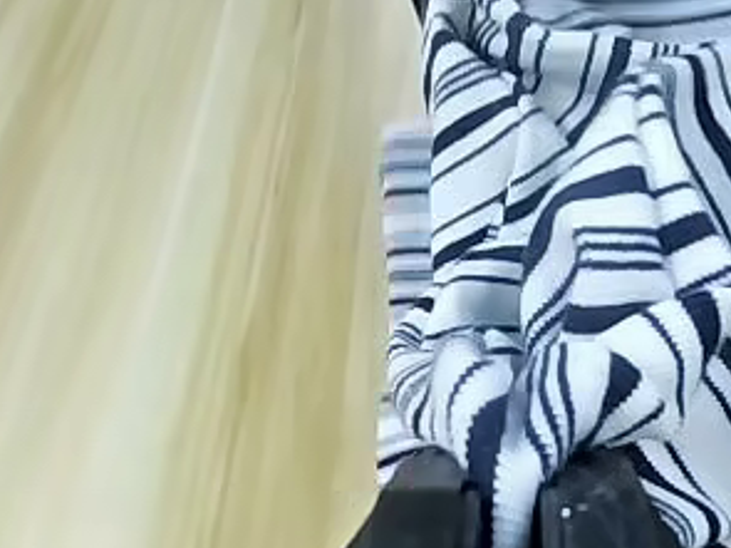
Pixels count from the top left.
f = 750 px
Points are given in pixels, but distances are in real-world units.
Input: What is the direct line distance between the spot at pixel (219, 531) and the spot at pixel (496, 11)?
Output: They're about 5.9 inches apart.
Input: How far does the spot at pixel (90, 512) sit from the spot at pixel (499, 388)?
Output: Estimated: 7.6 inches.
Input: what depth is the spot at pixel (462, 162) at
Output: 5.0 inches from the camera.
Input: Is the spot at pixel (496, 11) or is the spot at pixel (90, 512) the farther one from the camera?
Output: The spot at pixel (90, 512), by depth.
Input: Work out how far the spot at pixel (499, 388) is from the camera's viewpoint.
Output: I'd say 3.3 inches.
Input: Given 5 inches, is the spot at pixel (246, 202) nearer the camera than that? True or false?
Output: False.
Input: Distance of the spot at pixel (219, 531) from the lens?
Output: Around 8.3 inches.
